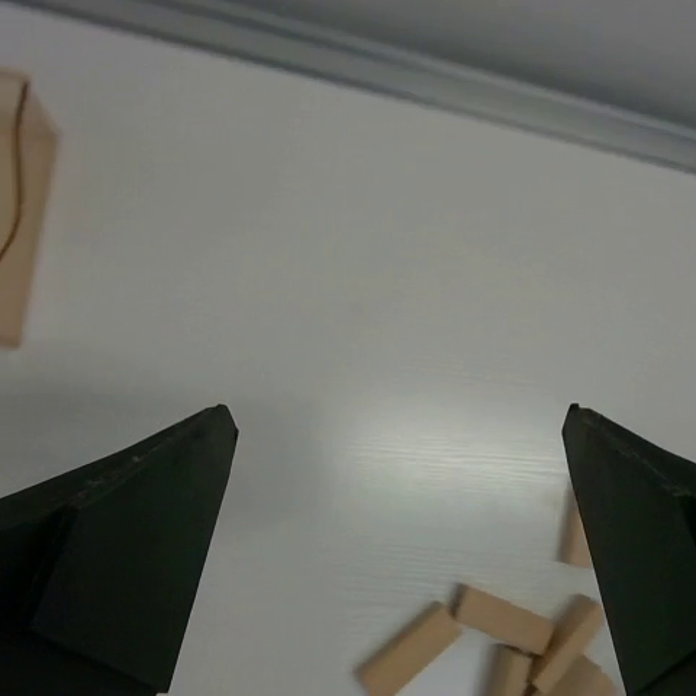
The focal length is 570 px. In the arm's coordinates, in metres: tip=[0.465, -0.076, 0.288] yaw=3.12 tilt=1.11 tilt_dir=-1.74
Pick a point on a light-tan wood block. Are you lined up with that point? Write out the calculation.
Light-tan wood block: pixel (511, 624)
Spot straight below the gripper: (308, 456)
Error right in the picture ≈ 0.149 m
Error up in the picture ≈ -0.121 m
Picture right, in the arm's axes = (cos(yaw), sin(yaw)) = (cos(3.12), sin(3.12)) = (-1.000, 0.022)
Picture up, in the arm's axes = (-sin(yaw), cos(yaw)) = (-0.022, -1.000)
Move = error right × picture right + error up × picture up = 0.149 × (-1.000, 0.022) + (-0.121) × (-0.022, -1.000) = (-0.146, 0.124) m
Target = tip + move = (0.465, -0.076) + (-0.146, 0.124) = (0.319, 0.048) m
Distance to move = √((-0.146)² + 0.124²) = 0.192 m
Lined up (within 0.02 m)? 0.192 ≥ 0.02, so no
